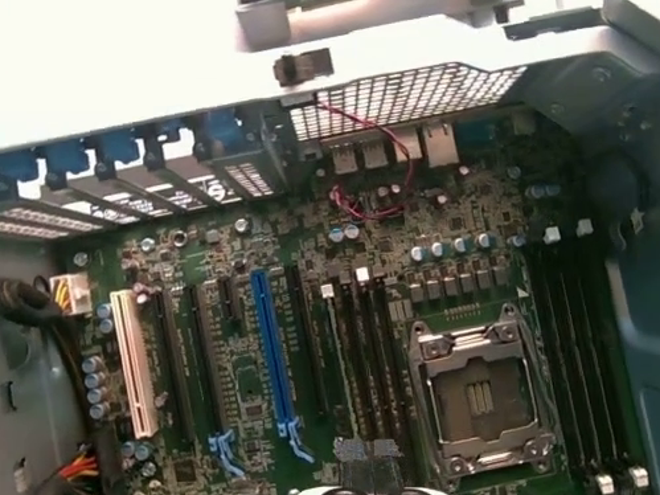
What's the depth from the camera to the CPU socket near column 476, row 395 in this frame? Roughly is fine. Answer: 12 inches
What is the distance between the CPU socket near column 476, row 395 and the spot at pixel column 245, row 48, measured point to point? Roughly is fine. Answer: 10 inches
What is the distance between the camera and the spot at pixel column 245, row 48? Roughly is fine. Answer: 13 inches
